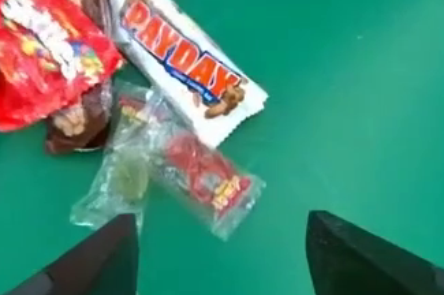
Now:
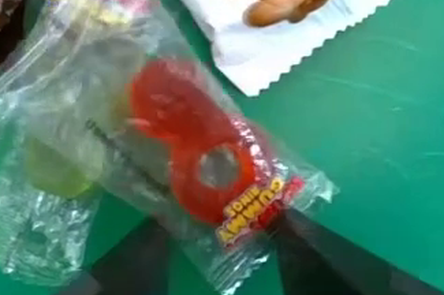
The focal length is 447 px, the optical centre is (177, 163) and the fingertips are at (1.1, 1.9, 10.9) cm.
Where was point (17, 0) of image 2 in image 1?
[110, 116]
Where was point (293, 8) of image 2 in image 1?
[223, 109]
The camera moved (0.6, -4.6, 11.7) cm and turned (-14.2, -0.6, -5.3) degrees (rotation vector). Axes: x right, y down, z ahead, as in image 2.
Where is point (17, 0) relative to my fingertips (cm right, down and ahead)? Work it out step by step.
In image 1: (110, 116)
Lens distortion: small
Without the rotation = (110, 116) rotated by (14.2, 0.6, 5.3) degrees = (121, -7)
Shift in x = 121 - 17 = 104 px
Pixels from centre = 121 - 177 = -56 px
Depth = (focal length · move right - pixels from centre · move ahead) / shift = (447 · 0.6 - (-56) · 11.7) / 104 = (268.2 - (-655.2)) / 104 = 923.4 / 104 = 8.9 cm
Right of the camera = (x - centre x) · depth / focal length = (17 - 177) · 8.9 / 447 = -3.2 cm
Down from the camera = (y - centre y) · depth / focal length = (0 - 163) · 8.9 / 447 = -3.2 cm
Offset = (right, down, depth) - fingertips = (-3.2, -3.2, 8.9) - (1.1, 1.9, 10.9) = (-4.3, -5.1, -2.0) cm
Between the fingers? no
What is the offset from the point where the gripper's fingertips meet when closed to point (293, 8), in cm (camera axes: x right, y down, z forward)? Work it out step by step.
In image 1: (223, 109)
Lens distortion: small
Without the rotation = (223, 109) rotated by (14.2, 0.6, 5.3) degrees = (241, -4)
Shift in x = 241 - 293 = -52 px
Pixels from centre = 241 - 177 = 64 px
Depth = (focal length · move right - pixels from centre · move ahead) / shift = (447 · 0.6 - 64 · 11.7) / (-52) = (268.2 - 748.8) / (-52) = -480.6 / (-52) = 9.2 cm
Right of the camera = (x - centre x) · depth / focal length = (293 - 177) · 9.2 / 447 = 2.4 cm
Down from the camera = (y - centre y) · depth / focal length = (8 - 163) · 9.2 / 447 = -3.2 cm
Offset = (right, down, depth) - fingertips = (2.4, -3.2, 9.2) - (1.1, 1.9, 10.9) = (1.3, -5.1, -1.7) cm
Between the fingers? no
